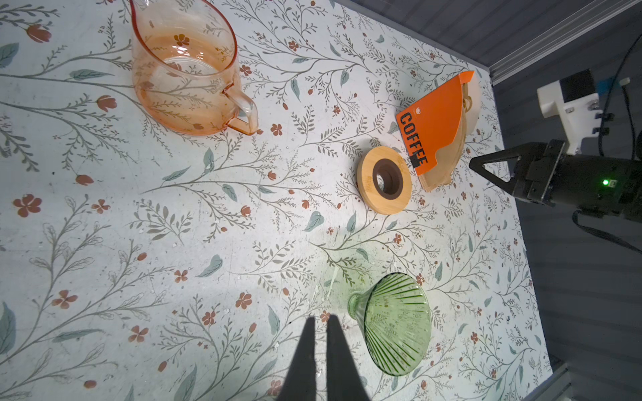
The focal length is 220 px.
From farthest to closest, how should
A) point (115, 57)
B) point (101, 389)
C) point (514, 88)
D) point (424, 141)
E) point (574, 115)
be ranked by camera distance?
point (514, 88) > point (424, 141) > point (574, 115) > point (115, 57) > point (101, 389)

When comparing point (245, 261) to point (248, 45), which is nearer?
point (245, 261)

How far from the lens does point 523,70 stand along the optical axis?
0.606 metres

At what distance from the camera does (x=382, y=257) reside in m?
0.345

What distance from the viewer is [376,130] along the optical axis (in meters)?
0.384

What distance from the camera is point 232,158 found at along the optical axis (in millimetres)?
269

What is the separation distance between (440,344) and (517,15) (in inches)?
26.32

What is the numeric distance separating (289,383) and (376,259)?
294 mm

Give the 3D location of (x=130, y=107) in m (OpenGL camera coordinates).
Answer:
(-0.195, 0.089, -0.231)

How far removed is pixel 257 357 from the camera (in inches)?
9.70

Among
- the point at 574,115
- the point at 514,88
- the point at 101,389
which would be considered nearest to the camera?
the point at 101,389

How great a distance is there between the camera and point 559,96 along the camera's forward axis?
0.884 feet

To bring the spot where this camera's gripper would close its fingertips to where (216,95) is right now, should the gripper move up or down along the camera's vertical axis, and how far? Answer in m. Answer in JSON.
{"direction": "up", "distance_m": 0.142}

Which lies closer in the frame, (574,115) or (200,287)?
(200,287)

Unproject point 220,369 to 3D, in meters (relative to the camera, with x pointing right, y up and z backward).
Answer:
(-0.103, -0.160, -0.229)

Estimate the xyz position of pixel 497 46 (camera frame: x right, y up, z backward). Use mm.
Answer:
(459, 374, -585)

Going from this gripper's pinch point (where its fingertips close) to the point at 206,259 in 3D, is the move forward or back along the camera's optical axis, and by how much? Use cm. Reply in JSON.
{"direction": "forward", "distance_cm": 14.5}

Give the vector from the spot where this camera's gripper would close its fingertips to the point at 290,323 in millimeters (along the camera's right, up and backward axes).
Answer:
(-36, -85, -173)

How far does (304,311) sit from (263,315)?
51 mm

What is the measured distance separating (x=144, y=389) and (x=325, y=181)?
27.5cm

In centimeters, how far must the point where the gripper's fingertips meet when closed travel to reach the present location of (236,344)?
19.4

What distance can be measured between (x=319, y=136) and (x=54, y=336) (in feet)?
1.058

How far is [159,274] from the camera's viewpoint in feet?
0.720

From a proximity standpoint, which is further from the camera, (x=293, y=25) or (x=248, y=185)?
(x=293, y=25)

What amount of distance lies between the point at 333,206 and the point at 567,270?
0.629 meters

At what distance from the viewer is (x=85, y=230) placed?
0.201 m

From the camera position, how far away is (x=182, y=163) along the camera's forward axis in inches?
9.59
